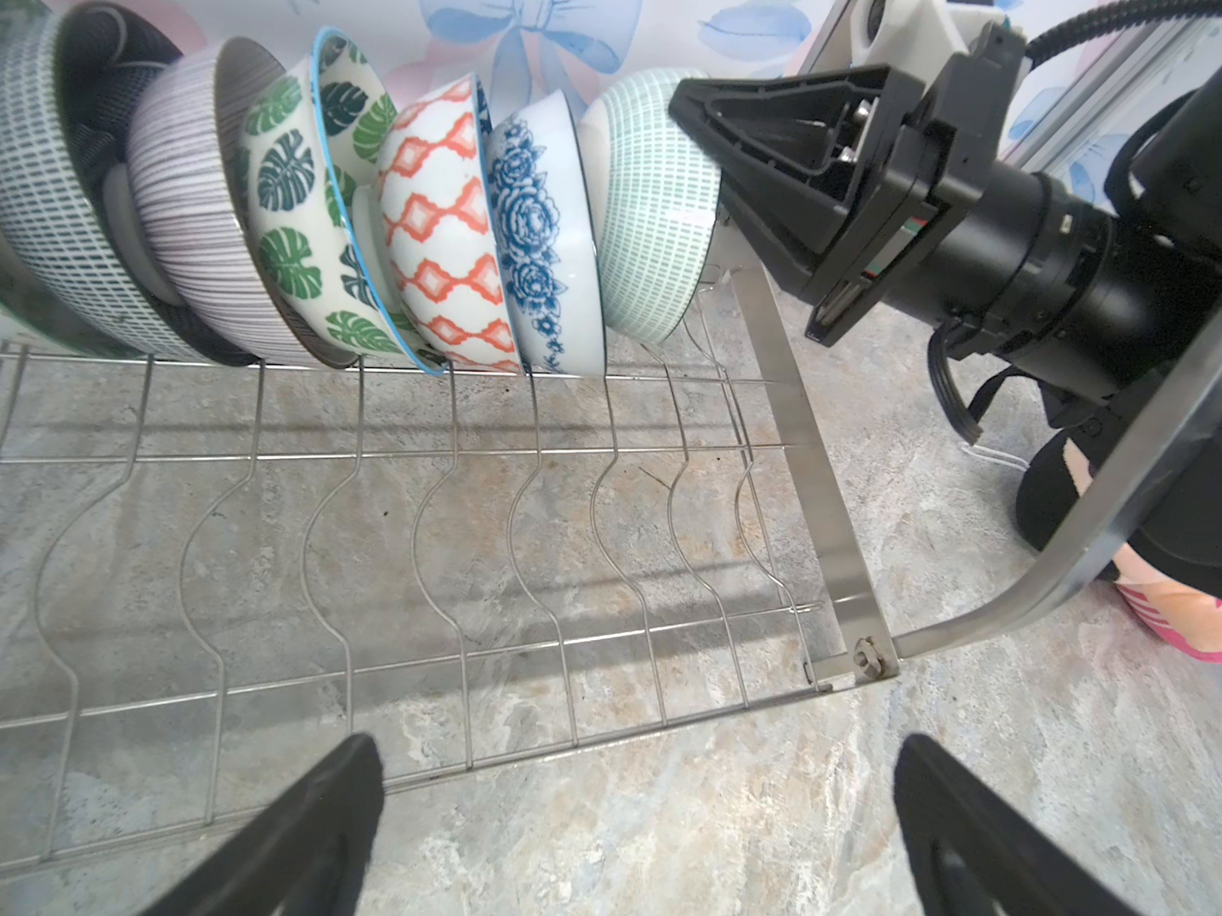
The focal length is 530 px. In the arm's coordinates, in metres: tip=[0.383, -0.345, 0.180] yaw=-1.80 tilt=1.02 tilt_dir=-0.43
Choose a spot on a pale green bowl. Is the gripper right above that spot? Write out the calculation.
Pale green bowl: at (653, 205)
Spot straight below the gripper: (521, 779)
Gap right in the picture: about 0.014 m
Gap up in the picture: about 0.181 m
Picture right, in the arm's axes = (cos(yaw), sin(yaw)) = (cos(-1.80), sin(-1.80)) = (-0.227, -0.974)
Picture up, in the arm's axes = (-sin(yaw), cos(yaw)) = (0.974, -0.227)
Move = gap right * picture right + gap up * picture up = 0.014 * (-0.227, -0.974) + 0.181 * (0.974, -0.227) = (0.173, -0.055) m
Target = tip + move = (0.383, -0.345) + (0.173, -0.055) = (0.556, -0.400) m
Distance to move = sqrt(0.173^2 + (-0.055)^2) = 0.182 m
Lined up (within 0.02 m)? 0.182 >= 0.02, so no
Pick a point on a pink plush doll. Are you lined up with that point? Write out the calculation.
Pink plush doll: at (1198, 626)
Spot straight below the gripper: (521, 779)
Gap right in the picture: about 0.401 m
Gap up in the picture: about 0.075 m
Picture right, in the arm's axes = (cos(yaw), sin(yaw)) = (cos(-1.80), sin(-1.80)) = (-0.227, -0.974)
Picture up, in the arm's axes = (-sin(yaw), cos(yaw)) = (0.974, -0.227)
Move = gap right * picture right + gap up * picture up = 0.401 * (-0.227, -0.974) + 0.075 * (0.974, -0.227) = (-0.018, -0.408) m
Target = tip + move = (0.383, -0.345) + (-0.018, -0.408) = (0.365, -0.753) m
Distance to move = sqrt((-0.018)^2 + (-0.408)^2) = 0.408 m
Lined up (within 0.02 m)? 0.408 >= 0.02, so no
